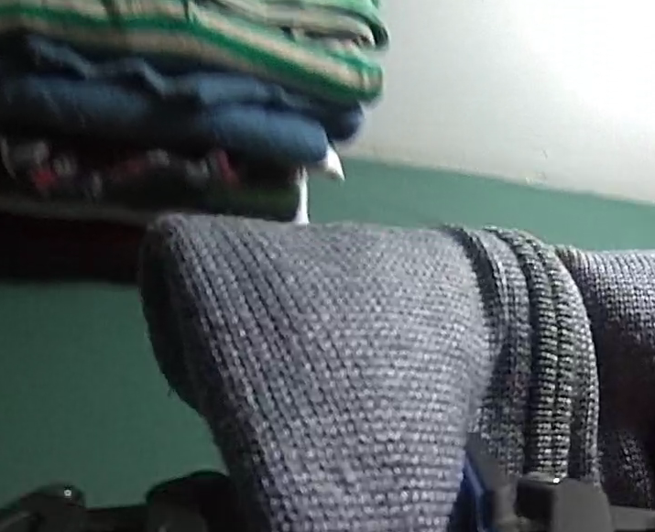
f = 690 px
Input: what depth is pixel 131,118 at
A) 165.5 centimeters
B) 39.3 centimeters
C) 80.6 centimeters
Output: B
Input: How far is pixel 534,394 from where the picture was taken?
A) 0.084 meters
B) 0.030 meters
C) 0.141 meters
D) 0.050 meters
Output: C
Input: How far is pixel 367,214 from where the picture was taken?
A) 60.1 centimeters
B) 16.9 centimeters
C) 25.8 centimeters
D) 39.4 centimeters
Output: A
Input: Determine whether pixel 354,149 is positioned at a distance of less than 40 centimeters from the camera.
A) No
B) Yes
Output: A
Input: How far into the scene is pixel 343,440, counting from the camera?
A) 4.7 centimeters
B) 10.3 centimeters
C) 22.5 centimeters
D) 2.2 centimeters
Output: B
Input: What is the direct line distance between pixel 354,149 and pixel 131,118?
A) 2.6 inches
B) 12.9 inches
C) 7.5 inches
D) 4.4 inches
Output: B
